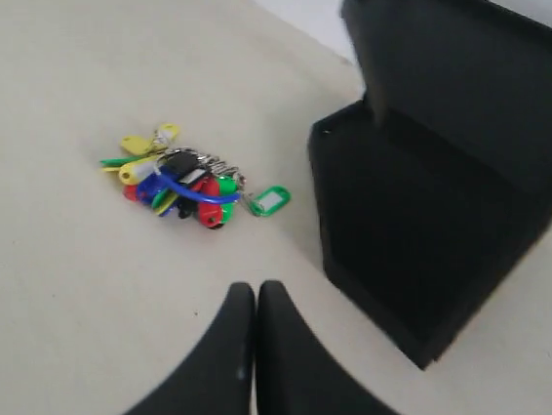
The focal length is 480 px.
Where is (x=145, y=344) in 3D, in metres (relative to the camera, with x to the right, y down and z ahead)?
(-0.096, 0.101, 0.359)

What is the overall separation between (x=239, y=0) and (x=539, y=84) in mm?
580

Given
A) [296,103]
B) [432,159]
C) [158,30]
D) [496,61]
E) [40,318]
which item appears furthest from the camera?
[158,30]

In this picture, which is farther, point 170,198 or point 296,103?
point 296,103

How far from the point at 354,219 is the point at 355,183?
52 millimetres

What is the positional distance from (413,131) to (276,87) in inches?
14.44

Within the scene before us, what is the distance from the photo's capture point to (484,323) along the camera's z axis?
1.415ft

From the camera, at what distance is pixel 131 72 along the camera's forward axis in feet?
1.990

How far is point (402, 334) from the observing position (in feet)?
1.283

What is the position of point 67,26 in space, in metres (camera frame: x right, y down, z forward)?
(-0.290, -0.251, 0.657)

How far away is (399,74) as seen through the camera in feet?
1.150

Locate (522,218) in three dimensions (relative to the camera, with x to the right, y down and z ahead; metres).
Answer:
(0.133, 0.006, 0.268)

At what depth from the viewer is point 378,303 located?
15.90 inches

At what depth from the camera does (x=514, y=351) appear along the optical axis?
1.372 ft

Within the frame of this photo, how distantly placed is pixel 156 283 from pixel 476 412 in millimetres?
264

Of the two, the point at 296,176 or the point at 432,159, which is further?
the point at 296,176

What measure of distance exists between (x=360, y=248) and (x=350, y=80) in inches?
13.01

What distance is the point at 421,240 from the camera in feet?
1.521

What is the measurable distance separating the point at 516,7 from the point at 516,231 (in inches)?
14.01

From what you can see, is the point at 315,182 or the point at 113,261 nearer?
the point at 113,261

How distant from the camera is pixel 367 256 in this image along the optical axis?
0.437 m

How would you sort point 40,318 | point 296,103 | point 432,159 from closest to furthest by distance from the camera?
1. point 432,159
2. point 40,318
3. point 296,103

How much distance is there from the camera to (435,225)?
1.581 feet
